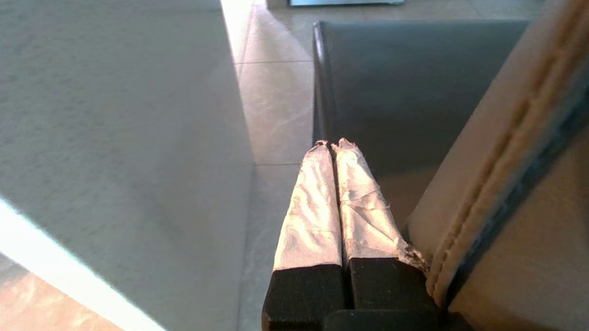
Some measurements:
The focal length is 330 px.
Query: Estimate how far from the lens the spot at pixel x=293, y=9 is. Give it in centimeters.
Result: It's 158.1 centimeters away.
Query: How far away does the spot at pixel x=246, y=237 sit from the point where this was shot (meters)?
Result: I'd say 0.813 meters.
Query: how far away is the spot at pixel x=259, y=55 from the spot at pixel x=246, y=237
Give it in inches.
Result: It's about 32.7 inches.
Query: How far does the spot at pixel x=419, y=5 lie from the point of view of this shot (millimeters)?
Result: About 1595 millimeters from the camera.
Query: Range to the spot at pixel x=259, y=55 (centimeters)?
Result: Maybe 134.8 centimeters.
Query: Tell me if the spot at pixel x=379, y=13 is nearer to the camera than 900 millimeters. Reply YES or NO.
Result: NO
